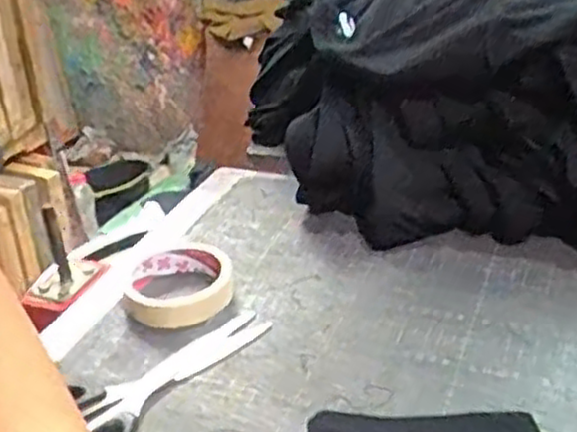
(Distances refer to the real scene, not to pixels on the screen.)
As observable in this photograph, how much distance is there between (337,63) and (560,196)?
247 mm

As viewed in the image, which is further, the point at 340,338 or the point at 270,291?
the point at 270,291

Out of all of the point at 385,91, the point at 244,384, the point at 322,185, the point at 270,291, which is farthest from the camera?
the point at 322,185

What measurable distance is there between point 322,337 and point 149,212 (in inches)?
55.96

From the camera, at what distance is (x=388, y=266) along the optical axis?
2.180 feet

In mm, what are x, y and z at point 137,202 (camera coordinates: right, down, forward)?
(-541, -48, 2718)

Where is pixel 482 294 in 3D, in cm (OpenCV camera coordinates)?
(15.9, 6.4, 61.9)

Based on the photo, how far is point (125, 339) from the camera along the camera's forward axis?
0.607m

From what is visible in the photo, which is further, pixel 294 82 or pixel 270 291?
pixel 294 82

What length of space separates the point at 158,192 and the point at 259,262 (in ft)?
7.247

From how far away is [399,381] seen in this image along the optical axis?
1.751 feet

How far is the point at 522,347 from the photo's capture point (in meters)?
0.564

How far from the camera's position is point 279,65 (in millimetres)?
871

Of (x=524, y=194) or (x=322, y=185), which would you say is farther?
(x=322, y=185)

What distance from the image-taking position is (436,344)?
0.570m

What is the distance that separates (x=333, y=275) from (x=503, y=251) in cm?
15.4

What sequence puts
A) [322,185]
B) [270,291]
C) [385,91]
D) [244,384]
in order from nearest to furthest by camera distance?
[244,384], [270,291], [385,91], [322,185]

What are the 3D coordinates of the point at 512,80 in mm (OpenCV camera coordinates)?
(202, -123, 682)

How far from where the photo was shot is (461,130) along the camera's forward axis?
26.70 inches

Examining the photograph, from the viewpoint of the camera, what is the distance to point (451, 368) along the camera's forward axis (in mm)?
542

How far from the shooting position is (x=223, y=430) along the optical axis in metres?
0.508

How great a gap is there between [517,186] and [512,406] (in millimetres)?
239

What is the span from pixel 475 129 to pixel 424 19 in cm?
11.3
